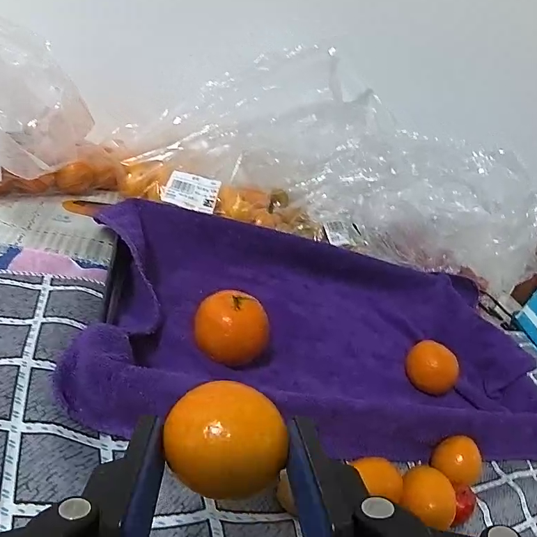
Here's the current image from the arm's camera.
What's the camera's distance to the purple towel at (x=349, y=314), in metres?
The purple towel at (x=349, y=314) sits 0.347 metres from the camera.
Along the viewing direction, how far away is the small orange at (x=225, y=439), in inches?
Seen from the camera, the small orange at (x=225, y=439) lies at a depth of 4.1 inches.
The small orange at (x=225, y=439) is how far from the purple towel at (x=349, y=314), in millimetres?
The small orange at (x=225, y=439) lies at a distance from the purple towel at (x=349, y=314) of about 266 millimetres.
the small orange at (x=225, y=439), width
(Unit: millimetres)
Measured across, the small orange at (x=225, y=439) comes to 33 millimetres.
